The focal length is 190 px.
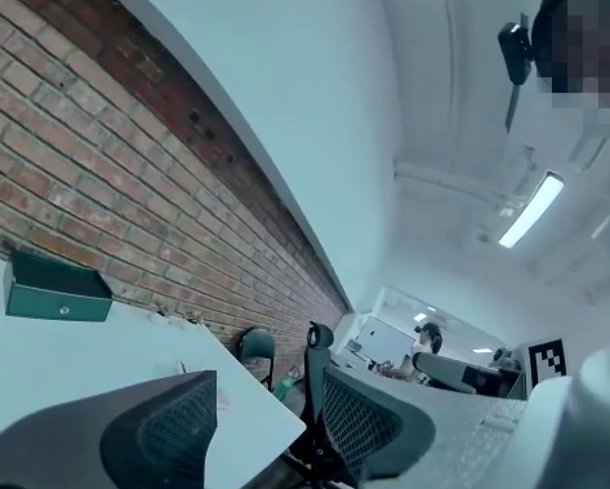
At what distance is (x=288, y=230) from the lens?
1115mm

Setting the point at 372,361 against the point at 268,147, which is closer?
the point at 268,147

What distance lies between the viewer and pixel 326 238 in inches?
48.64

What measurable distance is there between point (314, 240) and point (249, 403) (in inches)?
37.00

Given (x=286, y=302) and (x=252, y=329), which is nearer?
(x=252, y=329)

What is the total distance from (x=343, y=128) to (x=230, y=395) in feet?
4.036

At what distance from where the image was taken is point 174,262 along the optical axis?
0.601 m

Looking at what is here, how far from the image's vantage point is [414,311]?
13.647 feet

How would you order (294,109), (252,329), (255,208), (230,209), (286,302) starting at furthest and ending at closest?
(286,302), (252,329), (255,208), (230,209), (294,109)

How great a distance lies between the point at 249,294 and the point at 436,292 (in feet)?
10.589

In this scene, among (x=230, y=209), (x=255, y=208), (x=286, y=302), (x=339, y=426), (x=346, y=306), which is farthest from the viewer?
(x=346, y=306)

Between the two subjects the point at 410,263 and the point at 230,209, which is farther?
the point at 410,263

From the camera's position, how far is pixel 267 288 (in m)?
1.125

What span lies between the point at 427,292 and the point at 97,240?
12.565 feet

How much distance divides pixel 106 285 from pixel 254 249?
65.6 centimetres

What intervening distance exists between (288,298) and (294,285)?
0.350 feet

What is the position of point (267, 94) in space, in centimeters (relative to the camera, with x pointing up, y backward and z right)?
(47.0, -53.5, -9.9)

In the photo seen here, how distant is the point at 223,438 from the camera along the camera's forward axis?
0.258 meters

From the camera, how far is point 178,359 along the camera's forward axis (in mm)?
405

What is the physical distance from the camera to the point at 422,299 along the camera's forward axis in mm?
3001

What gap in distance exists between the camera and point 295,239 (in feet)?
3.984

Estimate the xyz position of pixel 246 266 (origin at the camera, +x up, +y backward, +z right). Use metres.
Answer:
(-0.106, -0.927, -0.285)

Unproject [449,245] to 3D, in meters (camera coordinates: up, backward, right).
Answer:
(0.039, -3.190, 2.584)
